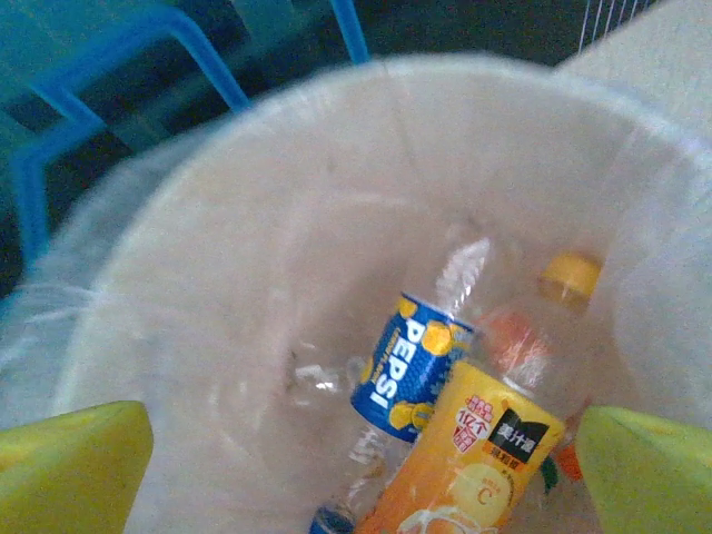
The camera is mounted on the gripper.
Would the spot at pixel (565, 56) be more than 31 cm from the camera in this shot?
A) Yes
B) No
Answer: A)
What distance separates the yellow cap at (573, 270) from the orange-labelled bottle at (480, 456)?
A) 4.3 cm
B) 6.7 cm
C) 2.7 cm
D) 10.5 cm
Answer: D)
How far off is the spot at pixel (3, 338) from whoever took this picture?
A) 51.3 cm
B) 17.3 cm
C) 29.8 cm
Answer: B)
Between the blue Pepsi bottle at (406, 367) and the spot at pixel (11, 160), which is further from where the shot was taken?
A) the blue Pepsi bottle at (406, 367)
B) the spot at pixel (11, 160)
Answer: B)
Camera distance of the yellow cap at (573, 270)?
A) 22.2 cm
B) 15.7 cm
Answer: A)
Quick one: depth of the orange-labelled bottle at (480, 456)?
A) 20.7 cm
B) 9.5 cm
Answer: A)
